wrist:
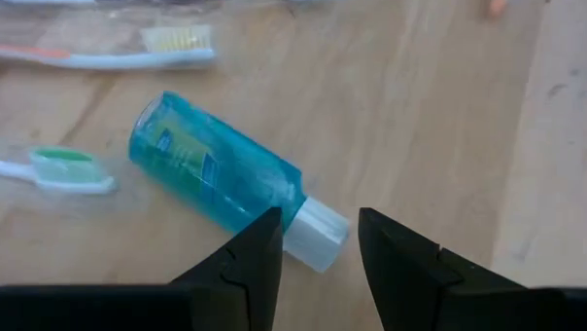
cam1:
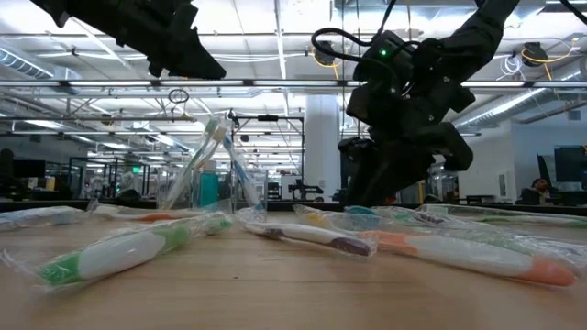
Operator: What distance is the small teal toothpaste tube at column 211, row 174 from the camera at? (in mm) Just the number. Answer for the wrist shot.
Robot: 118
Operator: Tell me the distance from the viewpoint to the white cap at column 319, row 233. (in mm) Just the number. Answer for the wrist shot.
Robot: 113
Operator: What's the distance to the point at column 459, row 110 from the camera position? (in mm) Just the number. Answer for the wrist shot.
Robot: 154
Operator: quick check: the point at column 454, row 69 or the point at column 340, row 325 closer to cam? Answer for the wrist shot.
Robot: point at column 340, row 325
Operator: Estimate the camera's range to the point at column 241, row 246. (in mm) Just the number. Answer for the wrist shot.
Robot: 74
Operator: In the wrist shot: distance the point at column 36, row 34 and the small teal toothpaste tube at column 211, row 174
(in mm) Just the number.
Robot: 120
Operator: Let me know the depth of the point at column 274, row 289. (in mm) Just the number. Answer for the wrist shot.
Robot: 88
